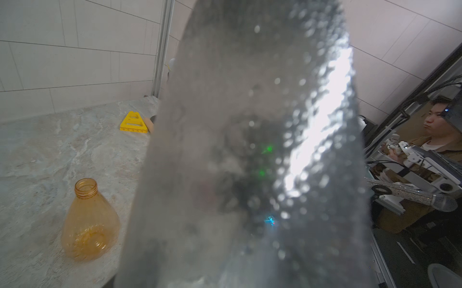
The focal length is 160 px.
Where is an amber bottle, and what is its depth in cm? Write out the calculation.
Location: (89, 219)
Edge pixels: (81, 262), (101, 194)
Size in pixels = √((101 − 81)² + (262 − 194)²) = 71 px
Physical size ≈ 13.5 cm
Distance = focal length × physical size / size in pixels = 160 × 13.5 / 71 = 30.4 cm
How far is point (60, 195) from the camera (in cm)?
37.1
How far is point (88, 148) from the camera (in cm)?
48.6
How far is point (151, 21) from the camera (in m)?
0.716
